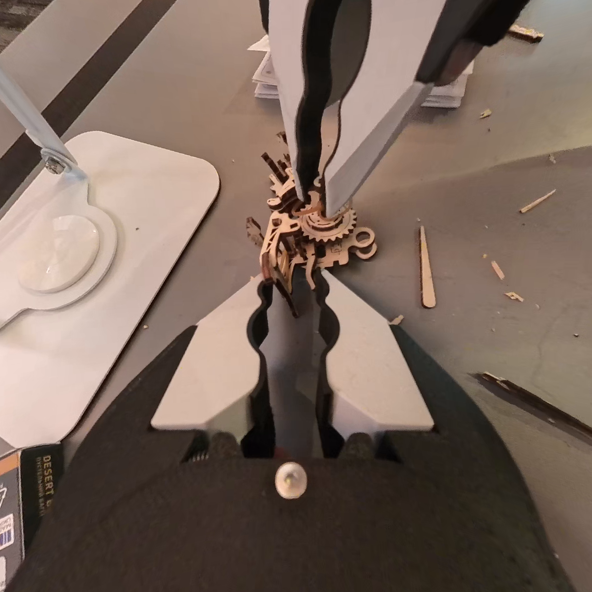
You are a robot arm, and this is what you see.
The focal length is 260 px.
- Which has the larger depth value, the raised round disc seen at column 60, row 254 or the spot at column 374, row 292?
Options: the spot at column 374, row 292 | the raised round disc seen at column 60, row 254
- the raised round disc seen at column 60, row 254
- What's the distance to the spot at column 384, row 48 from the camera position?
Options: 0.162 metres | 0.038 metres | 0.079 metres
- 0.079 metres
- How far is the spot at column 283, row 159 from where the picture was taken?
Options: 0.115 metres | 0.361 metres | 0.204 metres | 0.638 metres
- 0.204 metres
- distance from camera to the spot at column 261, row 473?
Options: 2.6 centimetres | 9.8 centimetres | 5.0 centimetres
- 5.0 centimetres
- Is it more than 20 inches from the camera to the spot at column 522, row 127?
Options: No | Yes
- No
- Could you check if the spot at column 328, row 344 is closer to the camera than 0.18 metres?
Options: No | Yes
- Yes
